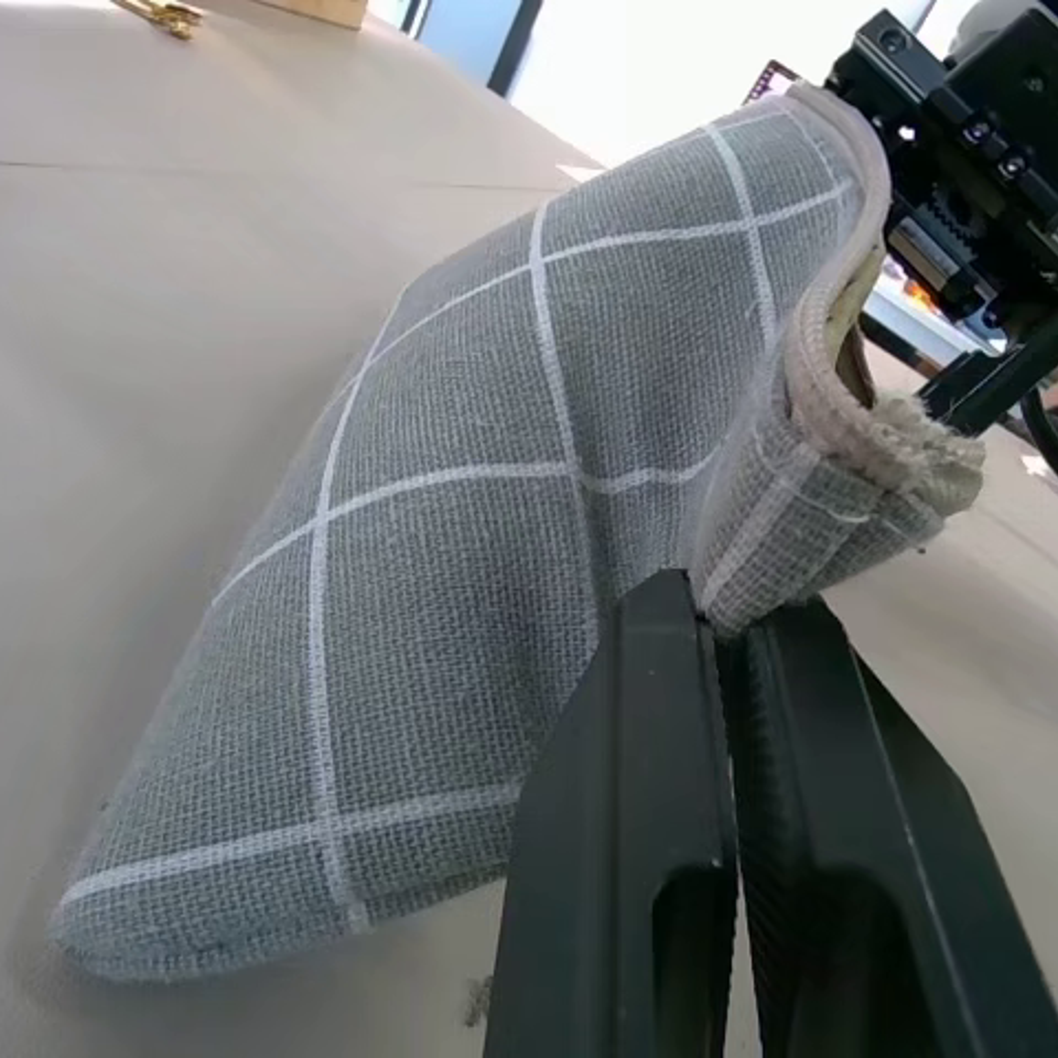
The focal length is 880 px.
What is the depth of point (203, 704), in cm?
10.2
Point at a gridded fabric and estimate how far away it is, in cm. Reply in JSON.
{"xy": [598, 402], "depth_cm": 11.4}
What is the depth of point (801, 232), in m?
0.129
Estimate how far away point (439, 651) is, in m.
0.102
